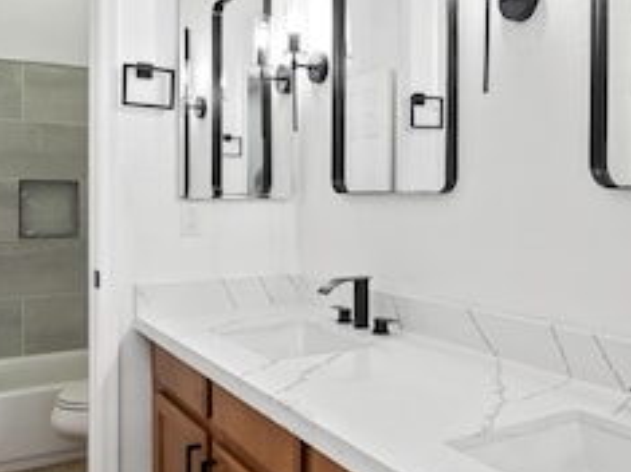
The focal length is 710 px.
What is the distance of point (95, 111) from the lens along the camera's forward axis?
2.23 m

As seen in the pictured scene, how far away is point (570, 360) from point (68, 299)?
3.03 metres

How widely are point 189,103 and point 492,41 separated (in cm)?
109

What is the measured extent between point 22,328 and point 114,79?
200 cm

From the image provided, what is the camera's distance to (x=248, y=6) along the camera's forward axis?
2.41 m

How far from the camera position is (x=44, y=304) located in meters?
3.81

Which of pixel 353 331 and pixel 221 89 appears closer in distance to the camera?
pixel 353 331

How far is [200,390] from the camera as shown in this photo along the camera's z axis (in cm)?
187

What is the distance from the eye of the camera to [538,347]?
4.88 feet

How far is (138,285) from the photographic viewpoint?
2292mm

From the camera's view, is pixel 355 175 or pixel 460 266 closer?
pixel 460 266

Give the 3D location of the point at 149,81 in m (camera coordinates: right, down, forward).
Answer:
(-0.51, -0.49, 2.26)

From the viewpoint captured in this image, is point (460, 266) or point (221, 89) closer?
point (460, 266)

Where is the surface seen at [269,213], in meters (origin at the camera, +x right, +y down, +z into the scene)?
(-0.15, -0.09, 2.48)

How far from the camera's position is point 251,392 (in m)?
1.46

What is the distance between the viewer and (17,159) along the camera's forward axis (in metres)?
3.73

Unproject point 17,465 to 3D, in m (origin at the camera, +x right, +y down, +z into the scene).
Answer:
(-1.23, 0.95, 3.15)

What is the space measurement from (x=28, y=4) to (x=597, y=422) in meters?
3.52

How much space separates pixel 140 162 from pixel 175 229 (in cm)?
24

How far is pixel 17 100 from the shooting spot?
3.72m

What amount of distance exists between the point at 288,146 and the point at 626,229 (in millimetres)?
1371
